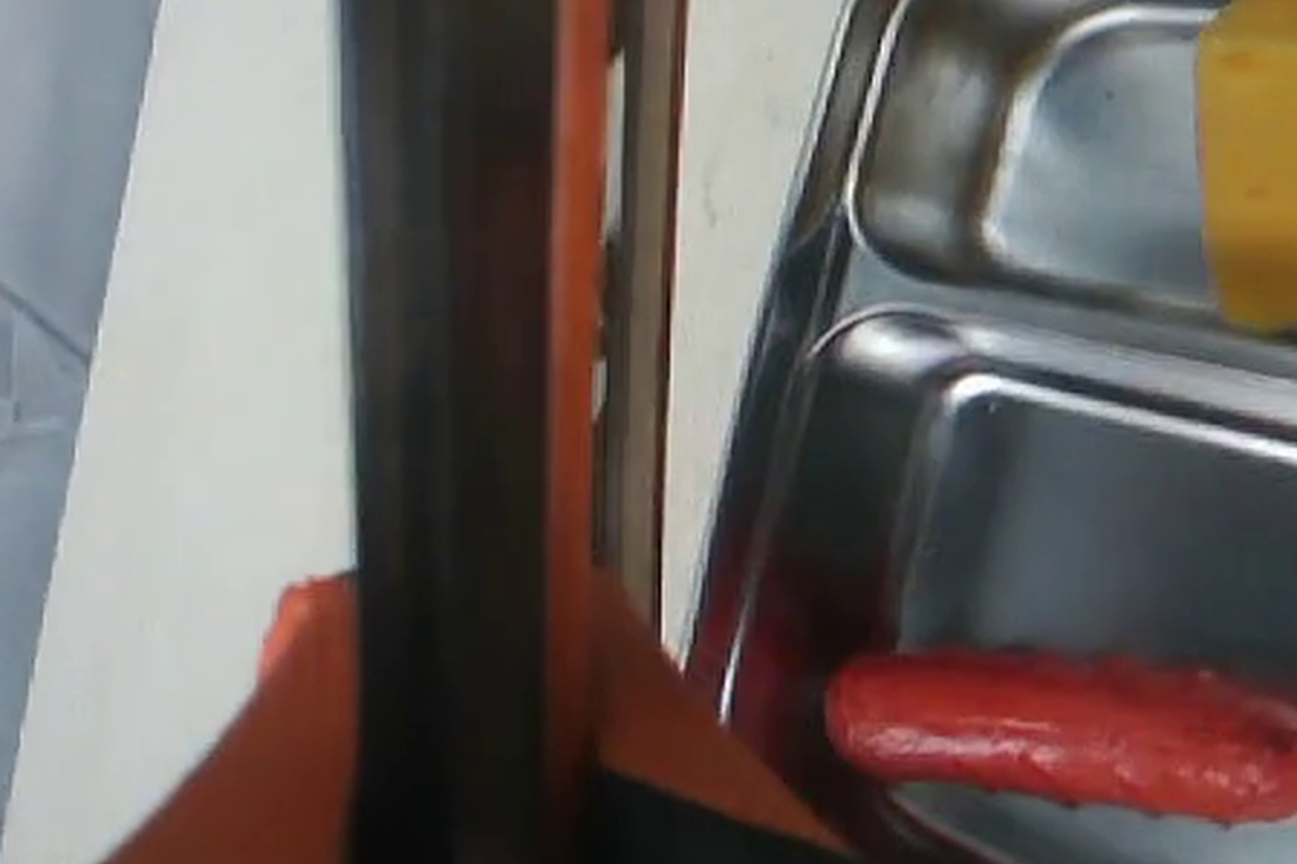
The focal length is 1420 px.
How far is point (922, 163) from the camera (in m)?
0.31
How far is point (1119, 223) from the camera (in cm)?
30.6
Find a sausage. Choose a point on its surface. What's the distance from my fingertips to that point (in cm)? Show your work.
Where the fingertips would meet: at (473, 681), depth ~ 12.0 cm
Sausage: at (1081, 732), depth ~ 27.3 cm
Forward = object depth - fingertip depth = 27.3 - 12.0 = 15.3 cm
Right of the fingertips ~ 11.8 cm
Down from the fingertips ~ 5.0 cm
Total distance = sqrt(forward**2 + right**2 + down**2) = sqrt(15.3**2 + 11.8**2 + 5.0**2) = 20.0 cm
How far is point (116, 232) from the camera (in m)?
0.62
